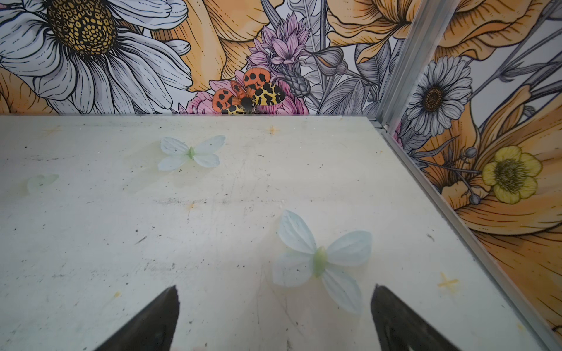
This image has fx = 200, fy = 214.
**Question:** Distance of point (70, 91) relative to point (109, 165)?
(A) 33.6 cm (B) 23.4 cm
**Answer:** (B)

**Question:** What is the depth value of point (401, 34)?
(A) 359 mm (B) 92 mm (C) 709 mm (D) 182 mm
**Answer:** (A)

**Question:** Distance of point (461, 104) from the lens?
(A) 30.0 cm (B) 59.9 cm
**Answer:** (A)

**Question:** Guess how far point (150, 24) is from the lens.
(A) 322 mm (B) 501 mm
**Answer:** (A)

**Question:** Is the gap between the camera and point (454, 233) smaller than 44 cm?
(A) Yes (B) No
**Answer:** (A)

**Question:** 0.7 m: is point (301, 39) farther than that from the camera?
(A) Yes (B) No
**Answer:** (B)

